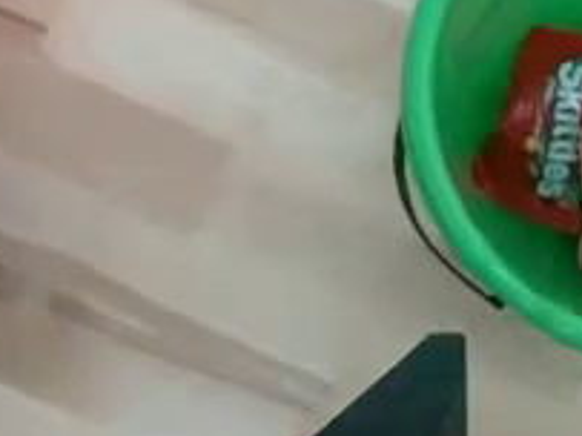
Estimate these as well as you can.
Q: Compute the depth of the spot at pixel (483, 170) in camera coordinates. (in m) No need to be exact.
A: 0.39
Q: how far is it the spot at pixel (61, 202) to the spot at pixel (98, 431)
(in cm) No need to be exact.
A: 10
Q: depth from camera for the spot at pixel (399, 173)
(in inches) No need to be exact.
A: 16
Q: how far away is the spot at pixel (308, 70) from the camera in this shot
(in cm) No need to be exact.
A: 42
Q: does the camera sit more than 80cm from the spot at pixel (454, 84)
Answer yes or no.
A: No
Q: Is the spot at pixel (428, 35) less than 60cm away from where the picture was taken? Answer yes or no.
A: Yes
